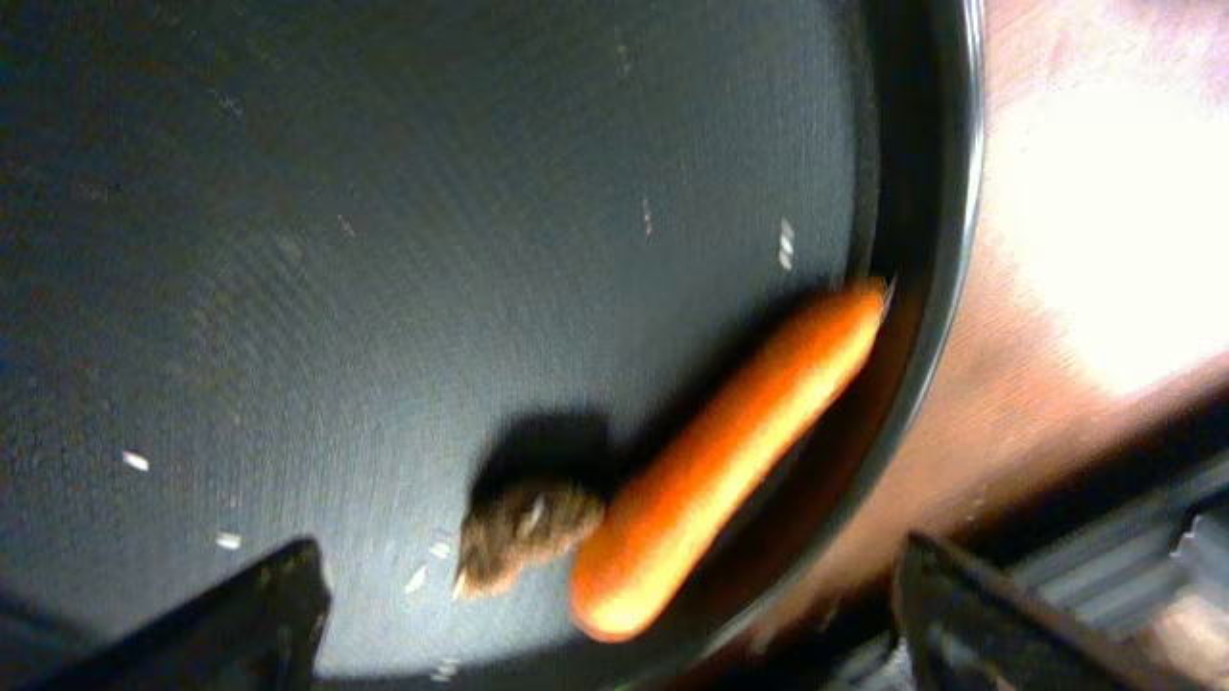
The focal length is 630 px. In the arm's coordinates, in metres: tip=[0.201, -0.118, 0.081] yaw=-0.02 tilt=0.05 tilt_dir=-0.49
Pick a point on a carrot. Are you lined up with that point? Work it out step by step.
Carrot: pixel (673, 509)
Spot straight below the gripper: (597, 316)
Gap right in the image: about 0.022 m
Gap up in the image: about -0.055 m
Image right, in the arm's axes = (cos(yaw), sin(yaw)) = (cos(-0.02), sin(-0.02)) = (1.000, -0.020)
Image up, in the arm's axes = (-sin(yaw), cos(yaw)) = (0.020, 1.000)
Move = gap right * image right + gap up * image up = 0.022 * (1.000, -0.020) + (-0.055) * (0.020, 1.000) = (0.021, -0.055) m
Target = tip + move = (0.201, -0.118) + (0.021, -0.055) = (0.222, -0.173) m
Length of the move = sqrt(0.021^2 + (-0.055)^2) = 0.059 m
Lined up (within 0.02 m)? 0.059 >= 0.02, so no
